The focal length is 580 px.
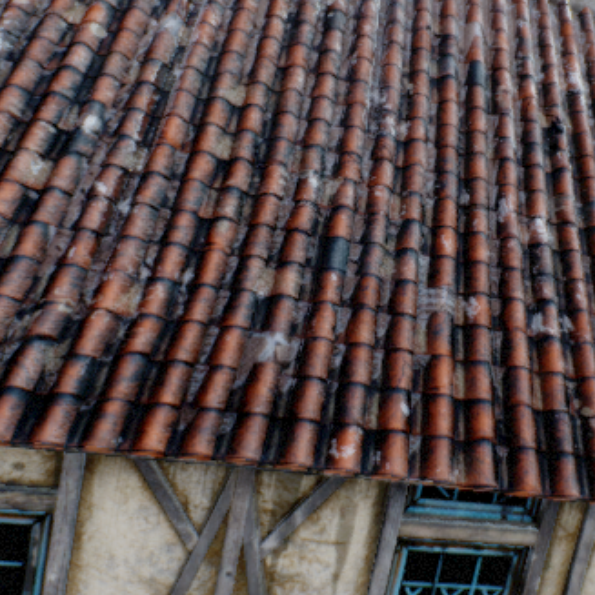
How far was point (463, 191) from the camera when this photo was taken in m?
3.44

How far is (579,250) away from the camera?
3324mm

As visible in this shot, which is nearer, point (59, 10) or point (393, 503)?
point (393, 503)

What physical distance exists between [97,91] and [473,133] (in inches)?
88.1

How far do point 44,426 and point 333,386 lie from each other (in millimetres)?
1183

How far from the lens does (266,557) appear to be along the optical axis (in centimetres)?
326

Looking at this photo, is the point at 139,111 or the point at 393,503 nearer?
the point at 393,503

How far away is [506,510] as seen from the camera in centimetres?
321

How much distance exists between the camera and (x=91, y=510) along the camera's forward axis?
3.17 m

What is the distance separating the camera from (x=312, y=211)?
3227mm

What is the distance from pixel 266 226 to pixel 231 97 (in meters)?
0.93

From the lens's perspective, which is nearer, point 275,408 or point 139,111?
point 275,408

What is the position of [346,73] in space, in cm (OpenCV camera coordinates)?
(33, -148, 372)

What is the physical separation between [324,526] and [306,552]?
6.5 inches

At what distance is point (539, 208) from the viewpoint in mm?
3391

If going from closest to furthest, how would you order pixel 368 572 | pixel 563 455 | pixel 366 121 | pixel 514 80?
pixel 563 455
pixel 368 572
pixel 366 121
pixel 514 80

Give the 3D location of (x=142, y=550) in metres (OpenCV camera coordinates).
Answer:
(-0.72, 1.23, 3.23)

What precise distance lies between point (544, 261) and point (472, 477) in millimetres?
1334

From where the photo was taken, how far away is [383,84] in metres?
3.69

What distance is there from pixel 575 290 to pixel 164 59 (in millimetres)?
2794

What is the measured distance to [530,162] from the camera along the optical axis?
355cm

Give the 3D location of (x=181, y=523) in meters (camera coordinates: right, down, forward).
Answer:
(-0.53, 1.09, 3.16)

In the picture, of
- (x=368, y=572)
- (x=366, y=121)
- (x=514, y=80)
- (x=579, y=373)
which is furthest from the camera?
(x=514, y=80)
